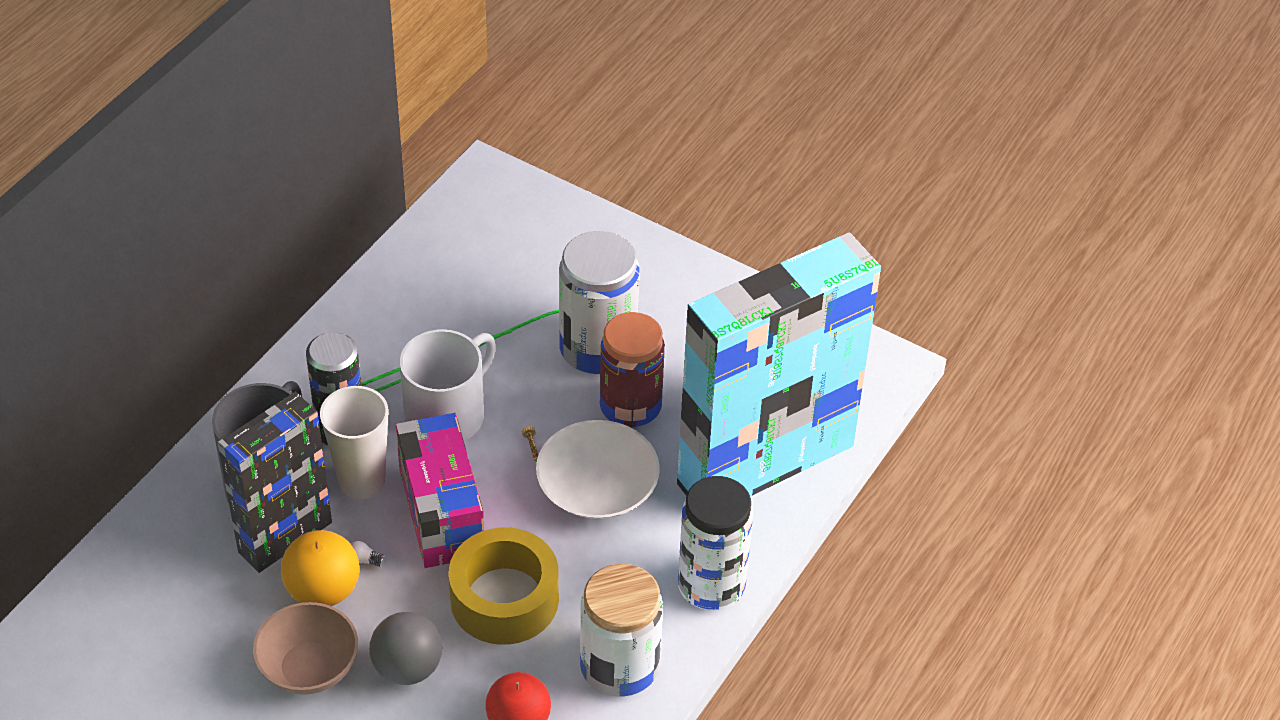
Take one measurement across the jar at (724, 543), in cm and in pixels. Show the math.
Physical size ~ 6.7 cm
Endpoints: (680, 540), (749, 545)
Size in the image = sqrt((749 - 680)**2 + (545 - 540)**2) = 69 px
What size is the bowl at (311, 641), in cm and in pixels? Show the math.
Physical size ~ 9.6 cm
Endpoints: (271, 682), (341, 612)
Size in the image = sqrt((341 - 271)**2 + (682 - 612)**2) = 99 px
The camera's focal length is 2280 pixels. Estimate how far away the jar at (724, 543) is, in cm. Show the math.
Distance from the camera = focal length * physical size / size in the image = 2280 * 6.7 / 69 = 221.4 cm
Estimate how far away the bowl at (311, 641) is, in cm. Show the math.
Distance from the camera = focal length * physical size / size in the image = 2280 * 9.6 / 99 = 221.1 cm
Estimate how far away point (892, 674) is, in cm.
314.6
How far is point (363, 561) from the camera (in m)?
2.31
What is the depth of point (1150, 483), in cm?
337.5
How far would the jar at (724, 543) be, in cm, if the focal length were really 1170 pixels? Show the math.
Distance from the camera = focal length * physical size / size in the image = 1170 * 6.7 / 69 = 113.6 cm
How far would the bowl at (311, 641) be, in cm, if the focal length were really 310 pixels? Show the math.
Distance from the camera = focal length * physical size / size in the image = 310 * 9.6 / 99 = 30.1 cm
